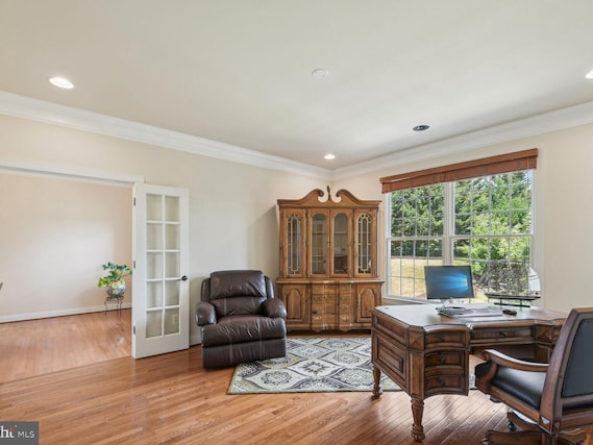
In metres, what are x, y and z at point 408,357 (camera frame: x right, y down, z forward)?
(0.76, 0.92, 2.11)

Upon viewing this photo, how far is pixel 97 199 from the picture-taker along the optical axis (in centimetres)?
634

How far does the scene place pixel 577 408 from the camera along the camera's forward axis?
5.52 feet

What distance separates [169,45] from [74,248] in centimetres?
545

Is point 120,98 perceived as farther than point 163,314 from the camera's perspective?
No

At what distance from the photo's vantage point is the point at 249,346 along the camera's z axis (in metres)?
3.37

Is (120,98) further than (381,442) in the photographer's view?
Yes

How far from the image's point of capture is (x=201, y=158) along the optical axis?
4247 millimetres

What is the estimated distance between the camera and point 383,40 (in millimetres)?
2063

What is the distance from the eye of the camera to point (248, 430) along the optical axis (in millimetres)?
2211

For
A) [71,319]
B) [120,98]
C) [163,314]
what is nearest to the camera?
[120,98]

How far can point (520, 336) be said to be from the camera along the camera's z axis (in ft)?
7.30

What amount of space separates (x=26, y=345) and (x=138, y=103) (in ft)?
11.6

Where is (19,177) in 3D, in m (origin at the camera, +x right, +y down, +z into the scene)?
(-4.87, -0.79, 5.53)

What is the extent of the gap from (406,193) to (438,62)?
2606mm

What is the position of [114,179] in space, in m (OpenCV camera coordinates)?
(-2.06, -0.48, 3.54)

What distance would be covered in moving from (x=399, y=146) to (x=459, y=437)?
11.3ft

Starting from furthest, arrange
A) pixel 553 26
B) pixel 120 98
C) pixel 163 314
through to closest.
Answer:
pixel 163 314, pixel 120 98, pixel 553 26

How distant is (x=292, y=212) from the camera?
4.67m

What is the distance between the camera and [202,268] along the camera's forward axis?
4.21 meters

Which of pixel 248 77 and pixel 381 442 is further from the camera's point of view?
pixel 248 77

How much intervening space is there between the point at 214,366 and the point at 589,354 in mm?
3010

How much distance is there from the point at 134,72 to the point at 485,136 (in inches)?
149
